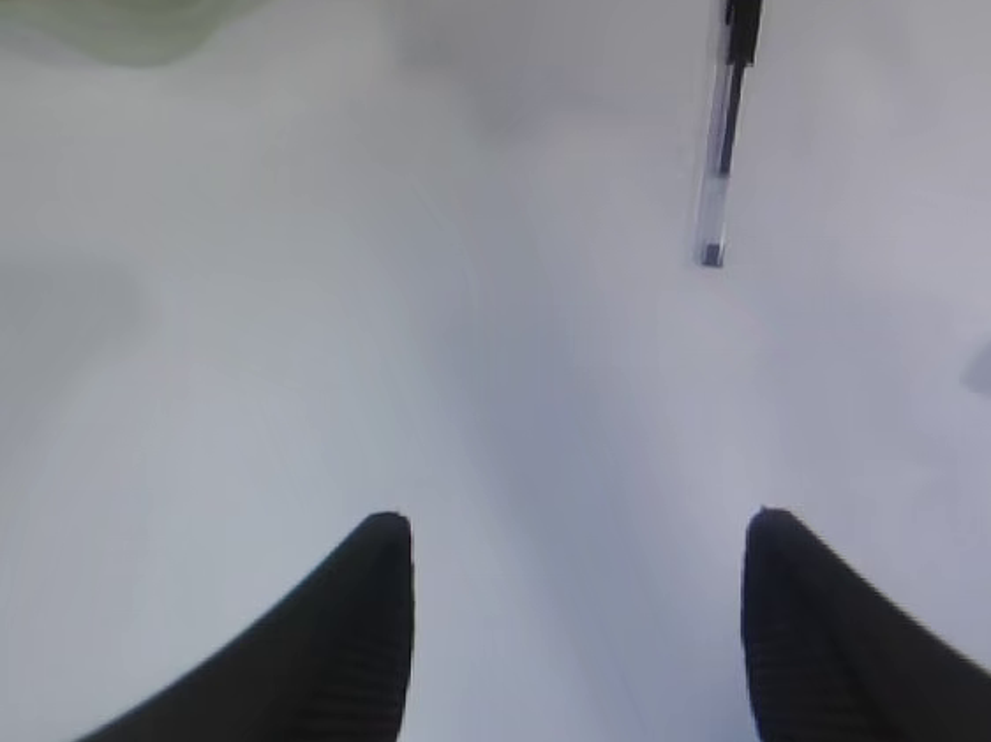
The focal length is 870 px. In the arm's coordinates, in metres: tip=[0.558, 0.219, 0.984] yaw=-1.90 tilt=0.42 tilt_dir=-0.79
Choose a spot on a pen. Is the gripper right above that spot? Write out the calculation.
Pen: pixel (730, 74)
Going straight down, the gripper lands at: (463, 436)
Offset right in the picture ≈ 0.105 m
Offset up in the picture ≈ 0.142 m
Picture right, in the arm's axes = (cos(yaw), sin(yaw)) = (cos(-1.90), sin(-1.90)) = (-0.323, -0.946)
Picture up, in the arm's axes = (-sin(yaw), cos(yaw)) = (0.946, -0.323)
Move = offset right × picture right + offset up × picture up = 0.105 × (-0.323, -0.946) + 0.142 × (0.946, -0.323) = (0.100, -0.145) m
Target = tip + move = (0.558, 0.219) + (0.100, -0.145) = (0.658, 0.074) m
Length of the move = √(0.100² + (-0.145)²) = 0.176 m
Lined up (within 0.02 m)? 0.176 ≥ 0.02, so no
